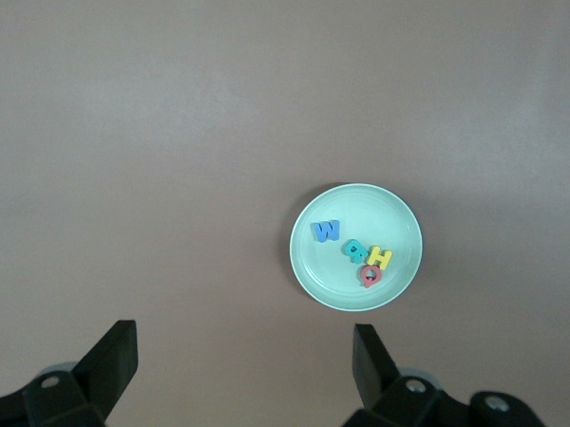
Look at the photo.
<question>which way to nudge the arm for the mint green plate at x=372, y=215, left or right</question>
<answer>Right, I think.</answer>
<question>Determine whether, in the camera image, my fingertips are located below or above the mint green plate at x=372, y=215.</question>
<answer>In the camera image, the fingertips are below the mint green plate at x=372, y=215.</answer>
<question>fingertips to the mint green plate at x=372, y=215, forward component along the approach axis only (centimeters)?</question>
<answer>40.9 centimeters.</answer>
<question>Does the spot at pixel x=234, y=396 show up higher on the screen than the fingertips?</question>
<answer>No.</answer>
